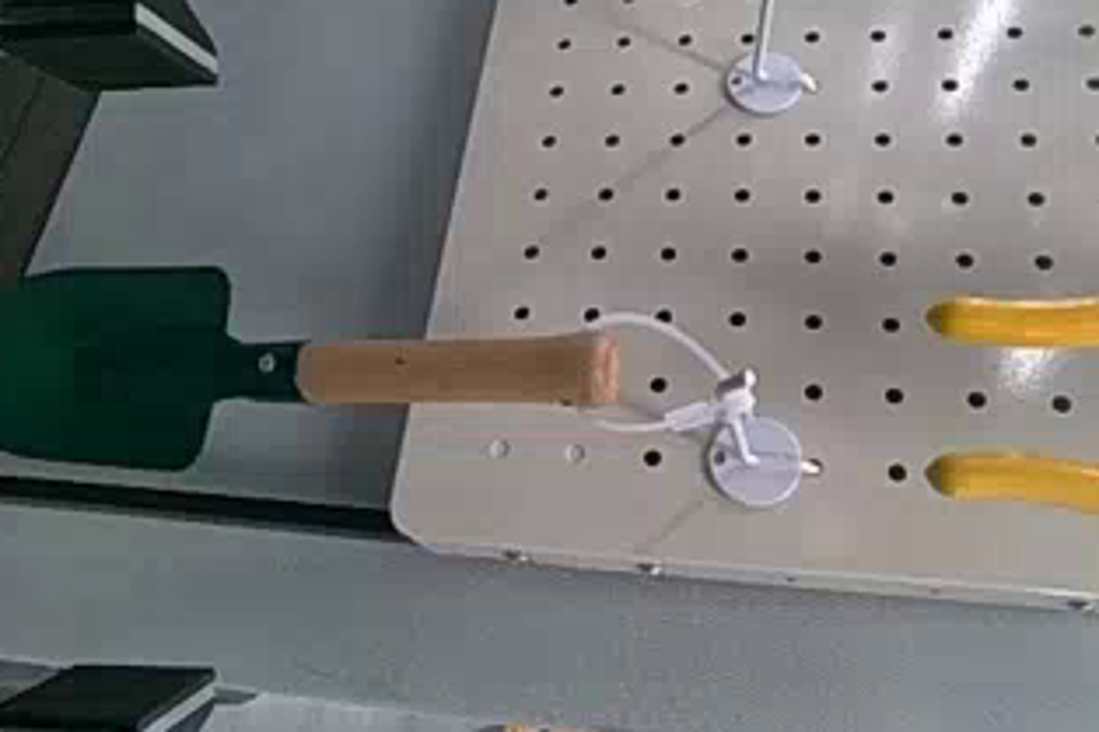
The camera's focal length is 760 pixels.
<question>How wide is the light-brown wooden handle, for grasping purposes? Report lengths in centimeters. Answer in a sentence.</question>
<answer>The light-brown wooden handle is roughly 1.6 centimeters across.</answer>
